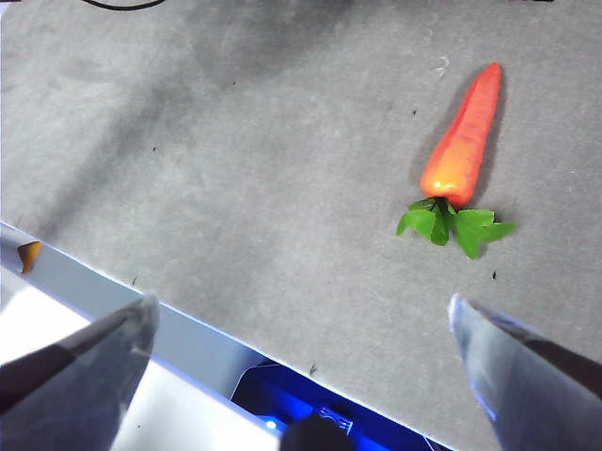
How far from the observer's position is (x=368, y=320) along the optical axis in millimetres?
350

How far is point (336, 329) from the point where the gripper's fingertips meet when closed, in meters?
0.233

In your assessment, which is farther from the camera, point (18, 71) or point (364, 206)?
point (18, 71)

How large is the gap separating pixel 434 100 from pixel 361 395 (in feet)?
0.877

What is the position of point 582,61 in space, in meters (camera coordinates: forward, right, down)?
(0.355, 0.229, -0.136)

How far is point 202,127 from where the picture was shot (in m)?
0.486

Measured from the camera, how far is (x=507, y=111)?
36.5 centimetres

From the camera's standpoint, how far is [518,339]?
0.103m

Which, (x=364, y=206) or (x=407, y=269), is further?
(x=364, y=206)

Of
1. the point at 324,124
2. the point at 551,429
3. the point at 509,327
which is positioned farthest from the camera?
the point at 324,124

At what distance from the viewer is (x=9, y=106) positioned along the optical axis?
64.6 centimetres

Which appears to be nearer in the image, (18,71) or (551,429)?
(551,429)

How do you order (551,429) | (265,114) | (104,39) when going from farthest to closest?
(104,39) → (265,114) → (551,429)

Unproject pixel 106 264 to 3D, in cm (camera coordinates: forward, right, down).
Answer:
(47.0, -22.2, 4.5)

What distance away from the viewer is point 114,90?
567 mm

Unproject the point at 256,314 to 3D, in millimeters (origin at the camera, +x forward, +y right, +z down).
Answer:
(388, -48, 83)

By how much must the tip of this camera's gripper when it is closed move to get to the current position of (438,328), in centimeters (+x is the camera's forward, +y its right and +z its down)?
(19.6, 10.1, 5.5)

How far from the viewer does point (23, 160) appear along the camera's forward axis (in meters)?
0.588

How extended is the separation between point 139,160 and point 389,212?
0.310 m

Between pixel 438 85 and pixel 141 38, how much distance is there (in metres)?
0.414

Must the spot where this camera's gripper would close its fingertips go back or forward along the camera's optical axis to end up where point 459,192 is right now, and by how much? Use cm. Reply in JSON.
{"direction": "forward", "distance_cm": 19.3}

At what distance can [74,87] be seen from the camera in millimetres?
599

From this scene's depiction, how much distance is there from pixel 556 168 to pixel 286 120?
253 mm

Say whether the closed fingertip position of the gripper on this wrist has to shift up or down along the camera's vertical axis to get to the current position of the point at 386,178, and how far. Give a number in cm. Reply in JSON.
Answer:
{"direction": "up", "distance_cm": 6.8}

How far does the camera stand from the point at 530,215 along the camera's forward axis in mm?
332

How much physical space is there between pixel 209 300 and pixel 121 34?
427 mm

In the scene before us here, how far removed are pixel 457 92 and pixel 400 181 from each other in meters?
0.098
